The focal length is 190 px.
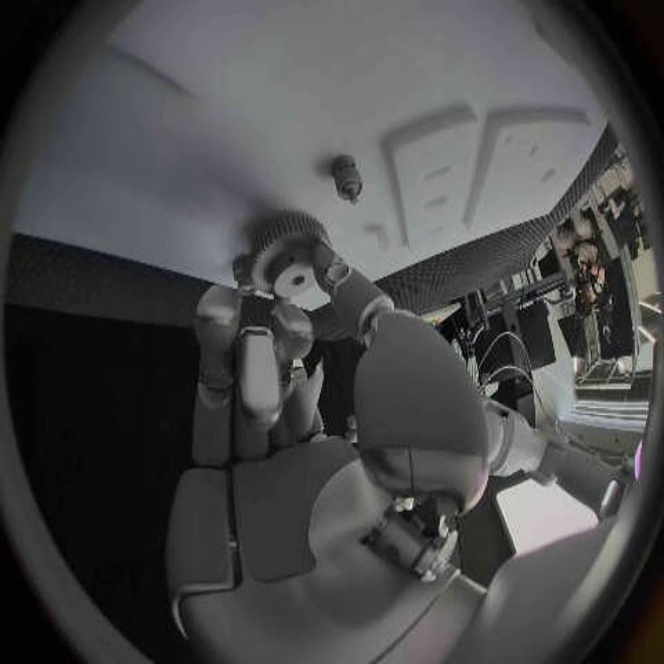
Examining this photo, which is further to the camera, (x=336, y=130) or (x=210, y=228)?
(x=210, y=228)

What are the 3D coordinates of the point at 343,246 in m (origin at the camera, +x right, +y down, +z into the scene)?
(0.015, -0.060, 0.157)

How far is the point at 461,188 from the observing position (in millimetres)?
99

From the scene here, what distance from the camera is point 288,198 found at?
0.097 m

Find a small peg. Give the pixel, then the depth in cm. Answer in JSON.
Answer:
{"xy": [343, 174], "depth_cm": 7.9}

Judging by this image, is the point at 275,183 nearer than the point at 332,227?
Yes

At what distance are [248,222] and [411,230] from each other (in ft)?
0.420

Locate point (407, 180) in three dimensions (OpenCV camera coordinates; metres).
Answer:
(0.048, -0.072, 0.091)

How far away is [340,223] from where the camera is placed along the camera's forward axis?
0.128 m

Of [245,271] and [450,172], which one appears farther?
[245,271]

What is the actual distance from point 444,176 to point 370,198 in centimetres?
5.1

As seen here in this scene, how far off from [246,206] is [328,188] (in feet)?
0.160

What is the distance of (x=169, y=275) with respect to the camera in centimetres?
12.6

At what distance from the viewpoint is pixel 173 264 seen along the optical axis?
11.2 centimetres

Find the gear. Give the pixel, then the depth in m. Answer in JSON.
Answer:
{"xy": [287, 257], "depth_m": 0.116}

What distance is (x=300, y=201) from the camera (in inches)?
4.01

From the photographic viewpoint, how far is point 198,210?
8.3 cm

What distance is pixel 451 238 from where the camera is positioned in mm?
170

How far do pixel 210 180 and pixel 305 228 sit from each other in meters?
0.059
